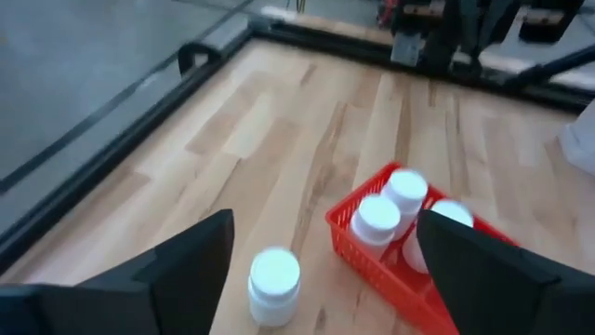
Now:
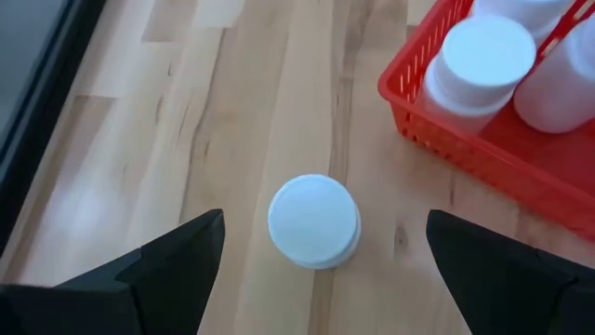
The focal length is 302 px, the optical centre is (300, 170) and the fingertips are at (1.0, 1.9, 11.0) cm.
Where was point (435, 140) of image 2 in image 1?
[352, 256]
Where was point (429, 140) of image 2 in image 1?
[349, 255]
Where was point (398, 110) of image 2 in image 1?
[334, 232]
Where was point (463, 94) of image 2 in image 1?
[367, 230]
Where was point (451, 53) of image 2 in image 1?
[363, 209]
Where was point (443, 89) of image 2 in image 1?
[358, 227]
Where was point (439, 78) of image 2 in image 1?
[356, 221]
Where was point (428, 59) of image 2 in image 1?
[354, 211]
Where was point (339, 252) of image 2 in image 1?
[287, 291]
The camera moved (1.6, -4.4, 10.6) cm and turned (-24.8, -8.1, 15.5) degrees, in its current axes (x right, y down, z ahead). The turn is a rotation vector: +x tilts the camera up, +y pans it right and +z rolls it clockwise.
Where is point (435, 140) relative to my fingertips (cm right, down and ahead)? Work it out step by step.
Match in image 1: (352, 256)
Lens distortion: small
With the camera's turn undone = (352, 256) rotated by (24.8, 8.1, -15.5) degrees = (400, 101)
Parallax in y = 101 - 140 = -39 px
Pixels from centre = 101 - 170 = -69 px
Depth = (focal length × move down - pixels from centre × move ahead) / parallax = (302 × (-4.4) - (-69) × 10.6) / (-39) = (-1328.8 - (-731.4)) / (-39) = -597.4 / (-39) = 15.3 cm
Right of the camera = (x - centre x) × depth / focal length = (435 - 300) × 15.3 / 302 = 6.8 cm
Down from the camera = (y - centre y) × depth / focal length = (140 - 170) × 15.3 / 302 = -1.5 cm
From the fingertips = (right, down, depth) - fingertips = (6.8, -1.5, 15.3) - (1.0, 1.9, 11.0) = (5.8, -3.4, 4.3) cm
Between the fingers? no
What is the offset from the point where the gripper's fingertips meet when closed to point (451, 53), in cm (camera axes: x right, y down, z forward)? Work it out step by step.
Match in image 1: (363, 209)
Lens distortion: small
With the camera's turn undone = (363, 209) rotated by (24.8, 8.1, -15.5) degrees = (404, 48)
Parallax in x = 404 - 451 = -47 px
Pixels from centre = 404 - 300 = 104 px
Depth = (focal length × move right - pixels from centre × move ahead) / parallax = (302 × 1.6 - 104 × 10.6) / (-47) = (483.2 - 1102.4) / (-47) = -619.2 / (-47) = 13.2 cm
Right of the camera = (x - centre x) × depth / focal length = (451 - 300) × 13.2 / 302 = 6.6 cm
Down from the camera = (y - centre y) × depth / focal length = (53 - 170) × 13.2 / 302 = -5.1 cm
From the fingertips = (right, down, depth) - fingertips = (6.6, -5.1, 13.2) - (1.0, 1.9, 11.0) = (5.6, -7.0, 2.2) cm
Between the fingers? no
